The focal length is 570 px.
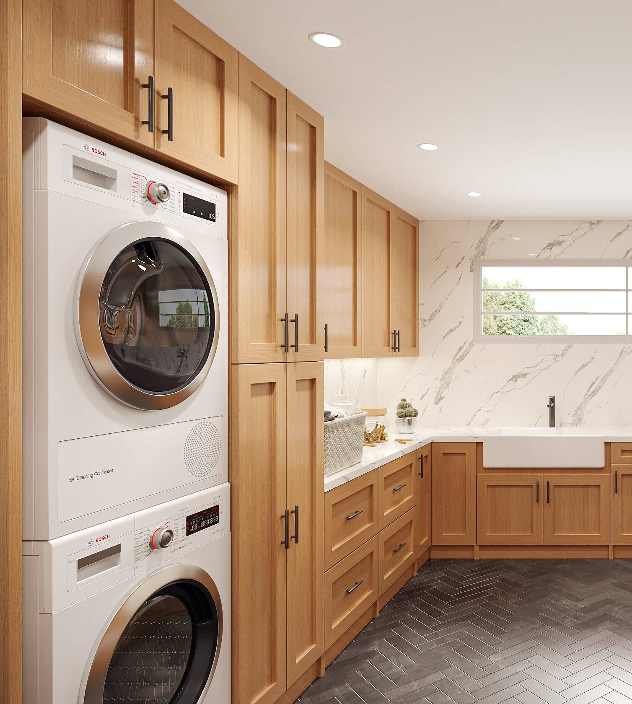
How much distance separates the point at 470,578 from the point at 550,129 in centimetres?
270

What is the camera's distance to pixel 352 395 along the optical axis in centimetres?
416

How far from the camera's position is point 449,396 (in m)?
4.60

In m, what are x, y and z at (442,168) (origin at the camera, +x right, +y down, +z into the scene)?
(0.71, -1.03, 3.22)

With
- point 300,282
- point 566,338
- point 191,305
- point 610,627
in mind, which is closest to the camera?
point 191,305

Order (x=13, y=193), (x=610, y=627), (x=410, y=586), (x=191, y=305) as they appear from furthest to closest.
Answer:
(x=410, y=586) → (x=610, y=627) → (x=191, y=305) → (x=13, y=193)

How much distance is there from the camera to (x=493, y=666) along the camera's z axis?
2.63 m

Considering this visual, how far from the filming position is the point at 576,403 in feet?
14.9

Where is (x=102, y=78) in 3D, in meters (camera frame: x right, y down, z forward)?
(-0.52, -0.67, 1.40)

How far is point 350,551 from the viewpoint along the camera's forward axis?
9.04 feet

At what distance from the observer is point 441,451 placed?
13.1 ft

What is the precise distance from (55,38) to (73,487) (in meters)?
1.02

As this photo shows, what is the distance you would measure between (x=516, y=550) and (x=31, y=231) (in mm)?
3853

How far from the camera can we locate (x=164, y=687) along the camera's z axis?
1646 mm

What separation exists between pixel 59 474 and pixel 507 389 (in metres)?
3.89

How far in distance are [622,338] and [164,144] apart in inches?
162

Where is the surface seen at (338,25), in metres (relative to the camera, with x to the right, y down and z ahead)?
(0.07, -1.03, 1.80)

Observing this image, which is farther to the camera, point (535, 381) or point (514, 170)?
point (535, 381)

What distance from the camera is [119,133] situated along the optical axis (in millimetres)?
1441

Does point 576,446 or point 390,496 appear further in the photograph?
point 576,446

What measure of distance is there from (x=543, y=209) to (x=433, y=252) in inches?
34.3

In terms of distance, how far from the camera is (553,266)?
459 cm

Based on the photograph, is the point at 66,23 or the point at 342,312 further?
the point at 342,312
